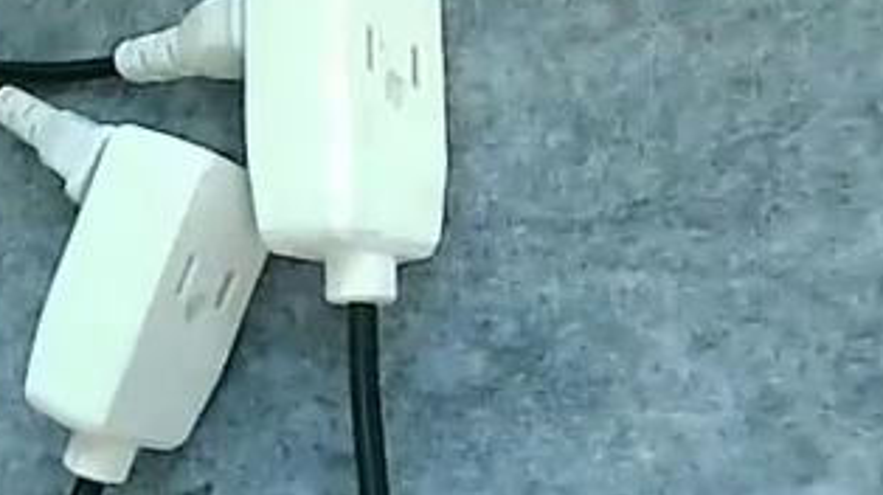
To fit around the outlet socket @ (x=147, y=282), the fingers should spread 3.1 cm.
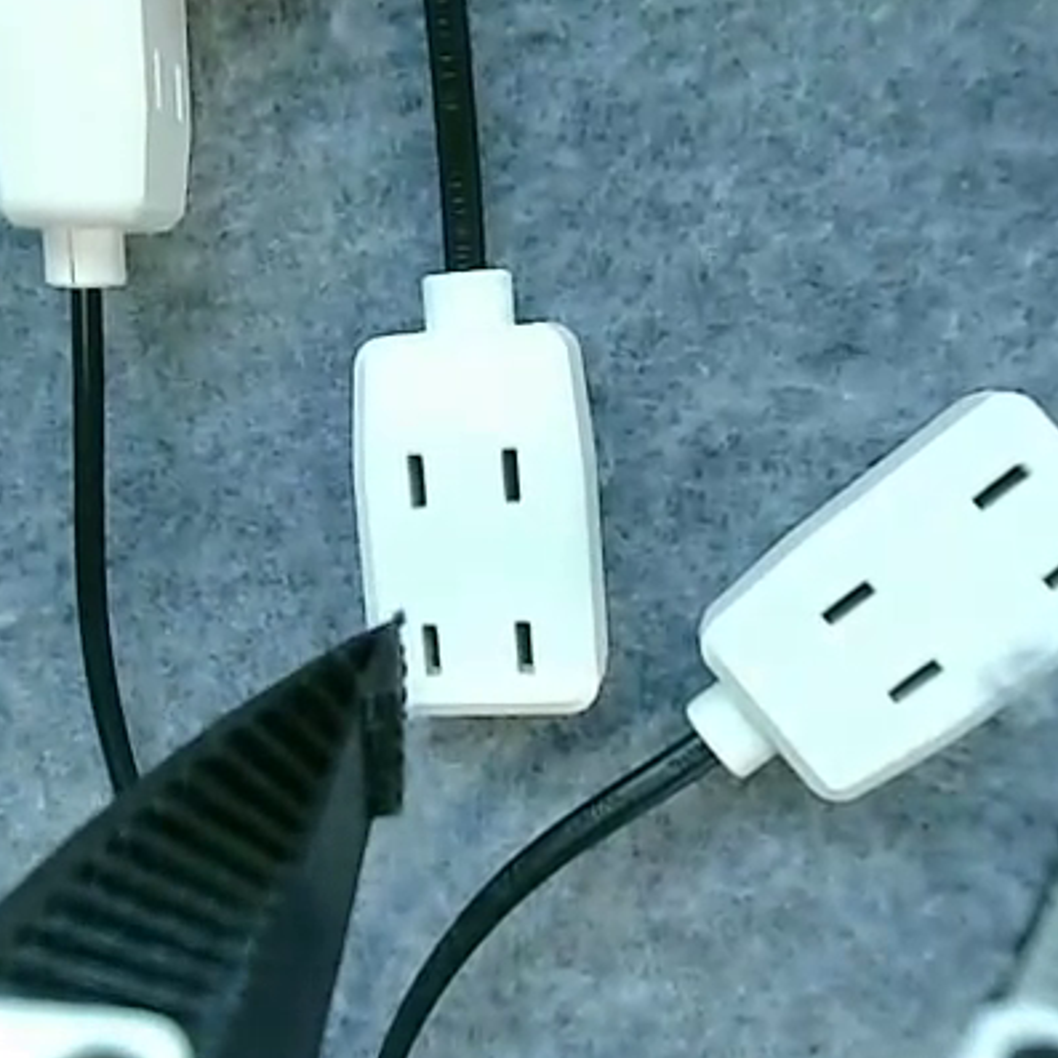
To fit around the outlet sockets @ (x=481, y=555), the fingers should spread 3.3 cm.
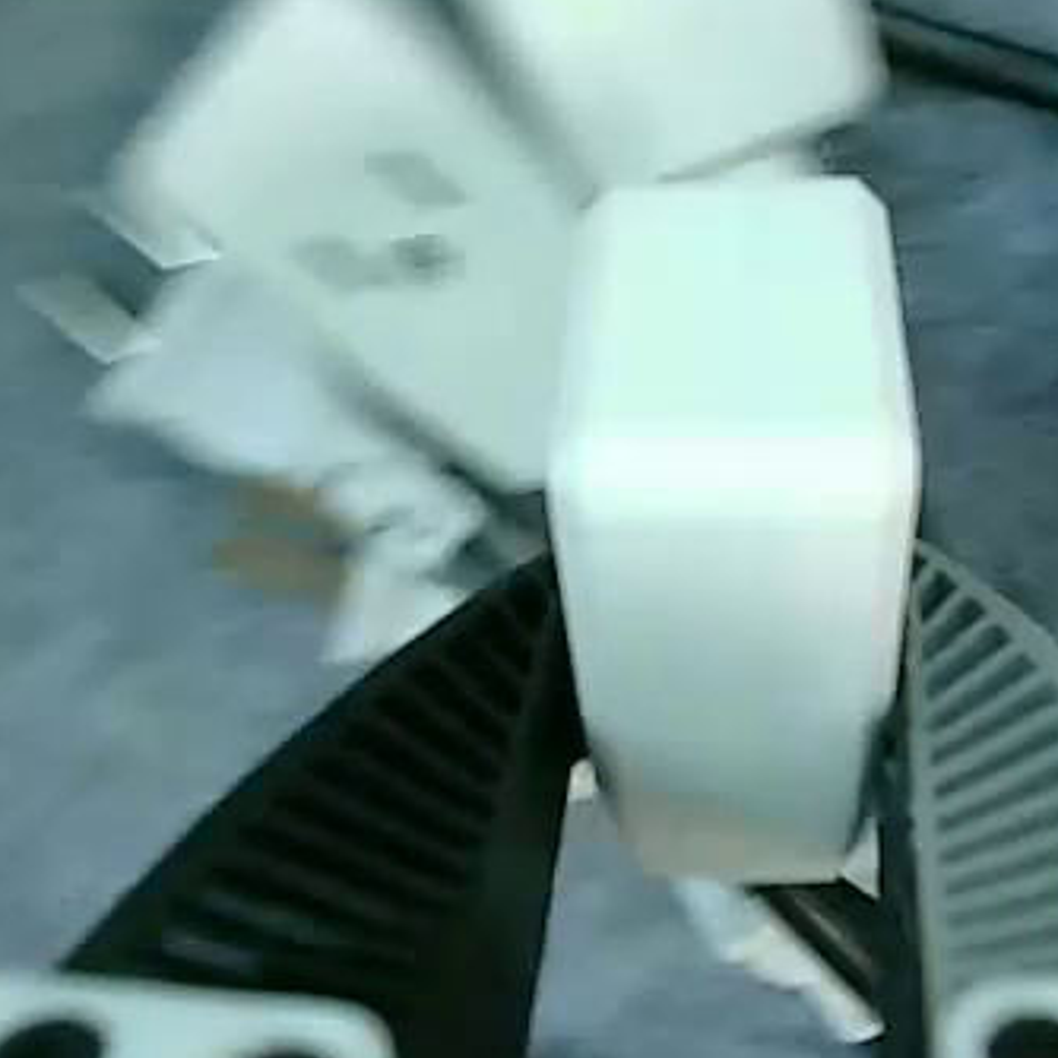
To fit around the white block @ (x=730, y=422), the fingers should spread 2.5 cm.
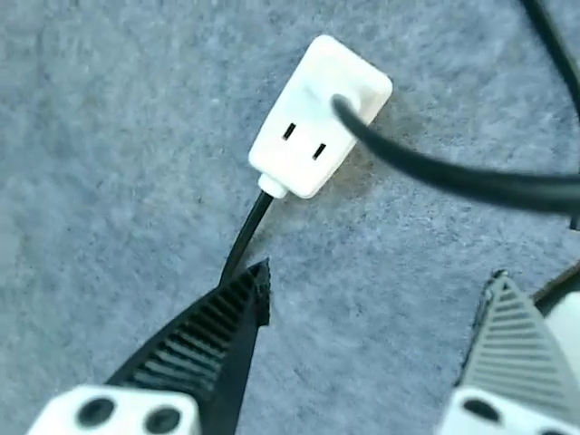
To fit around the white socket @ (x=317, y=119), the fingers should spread 3.2 cm.
